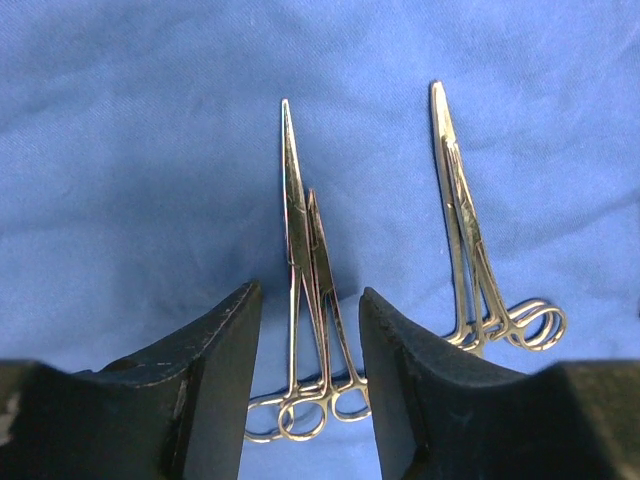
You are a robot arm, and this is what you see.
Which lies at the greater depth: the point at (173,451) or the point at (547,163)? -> Comparing the point at (547,163) and the point at (173,451), the more distant object is the point at (547,163).
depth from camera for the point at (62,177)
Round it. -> Looking through the camera, the point at (62,177) is about 11 cm away.
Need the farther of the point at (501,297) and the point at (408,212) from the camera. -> Checking the point at (501,297) against the point at (408,212), the farther from the camera turns out to be the point at (501,297).
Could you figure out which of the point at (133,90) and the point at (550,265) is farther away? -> For the point at (133,90) versus the point at (550,265), the deeper object is the point at (550,265).
